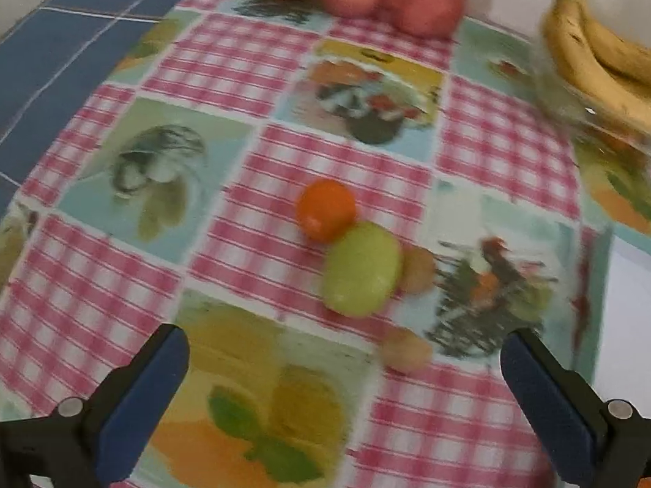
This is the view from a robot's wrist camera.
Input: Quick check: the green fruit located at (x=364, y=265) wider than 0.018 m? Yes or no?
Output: Yes.
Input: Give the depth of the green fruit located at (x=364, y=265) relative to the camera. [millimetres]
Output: 188
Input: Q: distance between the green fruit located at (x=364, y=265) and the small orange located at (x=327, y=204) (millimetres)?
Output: 43
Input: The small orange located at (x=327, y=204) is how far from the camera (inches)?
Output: 8
